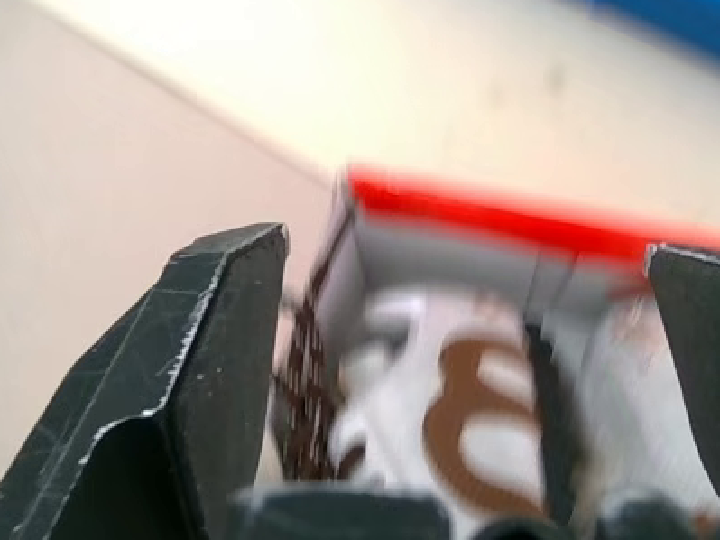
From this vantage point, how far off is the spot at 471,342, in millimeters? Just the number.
222
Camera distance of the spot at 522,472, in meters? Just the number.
0.202
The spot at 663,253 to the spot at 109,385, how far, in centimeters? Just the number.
7.5
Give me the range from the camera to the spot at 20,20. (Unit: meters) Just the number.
0.391
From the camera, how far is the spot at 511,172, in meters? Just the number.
0.331
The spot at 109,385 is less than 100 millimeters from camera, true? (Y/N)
Y
